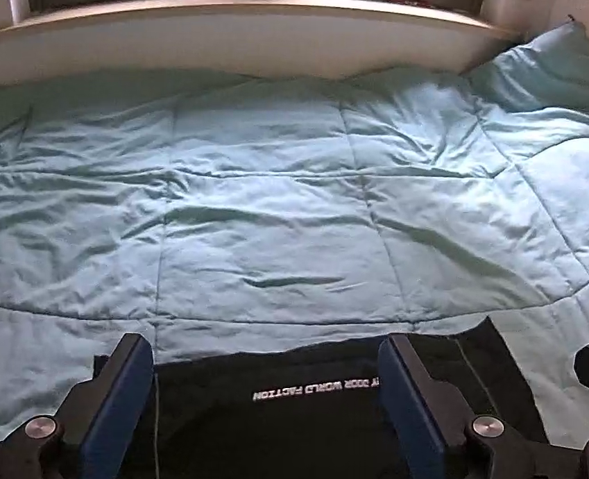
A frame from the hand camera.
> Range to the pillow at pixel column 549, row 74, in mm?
857 mm
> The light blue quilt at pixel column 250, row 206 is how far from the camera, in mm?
757 mm
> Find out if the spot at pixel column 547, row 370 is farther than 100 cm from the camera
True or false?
False
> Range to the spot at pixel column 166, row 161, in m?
0.801 m
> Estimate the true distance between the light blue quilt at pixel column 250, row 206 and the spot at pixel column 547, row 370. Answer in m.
0.574 m
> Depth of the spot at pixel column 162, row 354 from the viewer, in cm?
55.0 cm
